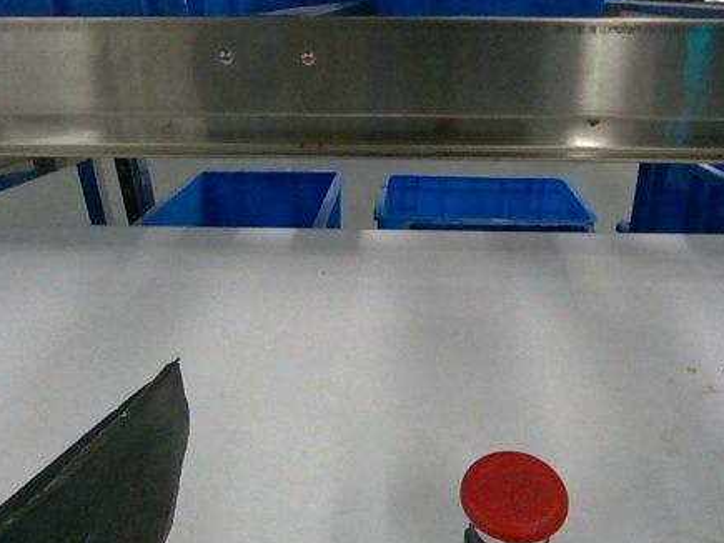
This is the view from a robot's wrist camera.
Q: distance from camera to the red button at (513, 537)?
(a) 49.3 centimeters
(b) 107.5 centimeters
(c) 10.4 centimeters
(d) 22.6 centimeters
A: d
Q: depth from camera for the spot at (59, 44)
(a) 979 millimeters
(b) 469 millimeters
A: b
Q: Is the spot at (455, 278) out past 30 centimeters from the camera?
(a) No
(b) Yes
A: b
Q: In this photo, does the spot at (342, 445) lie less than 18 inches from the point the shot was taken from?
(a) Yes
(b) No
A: a
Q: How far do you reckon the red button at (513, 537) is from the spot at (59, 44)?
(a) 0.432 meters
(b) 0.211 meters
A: a
